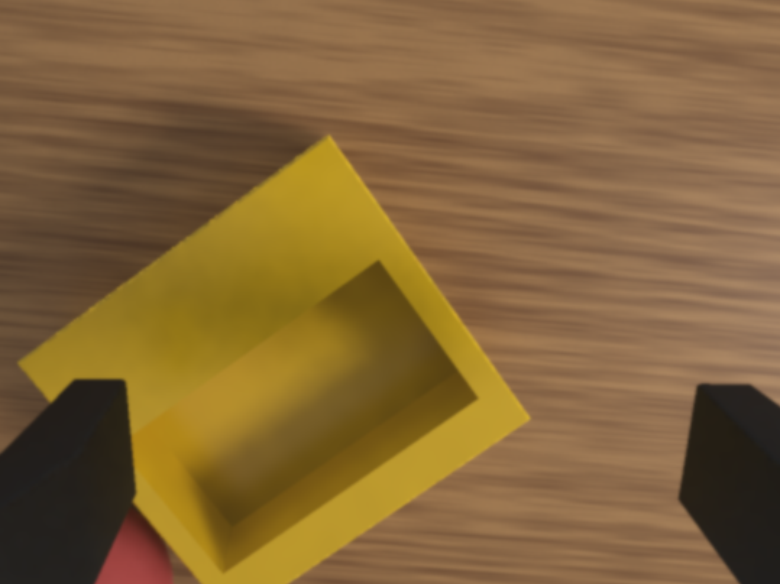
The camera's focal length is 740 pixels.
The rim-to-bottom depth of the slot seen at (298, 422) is 1.9 cm.
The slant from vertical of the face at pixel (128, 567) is 27 degrees.
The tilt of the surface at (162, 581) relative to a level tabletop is 81 degrees.
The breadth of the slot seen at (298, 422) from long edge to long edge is 3.5 cm.
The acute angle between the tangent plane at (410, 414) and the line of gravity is 1 degree.
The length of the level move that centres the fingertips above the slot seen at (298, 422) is 1.9 cm.
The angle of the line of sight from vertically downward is 13 degrees.
